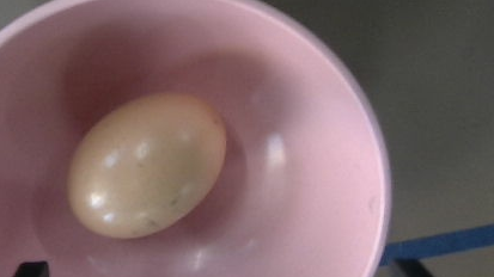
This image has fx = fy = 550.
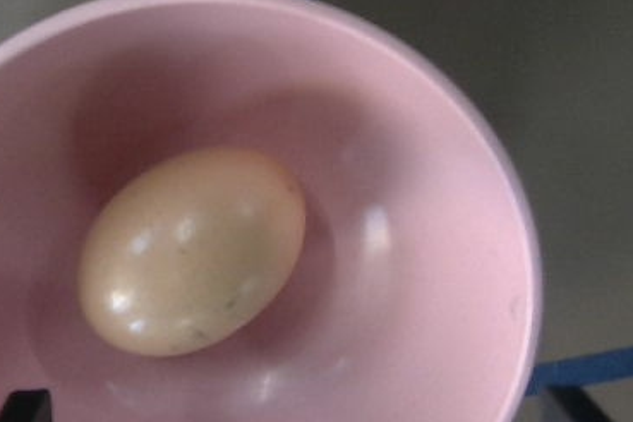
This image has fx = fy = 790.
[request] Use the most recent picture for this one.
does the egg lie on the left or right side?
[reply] left
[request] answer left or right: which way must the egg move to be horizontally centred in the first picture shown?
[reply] right
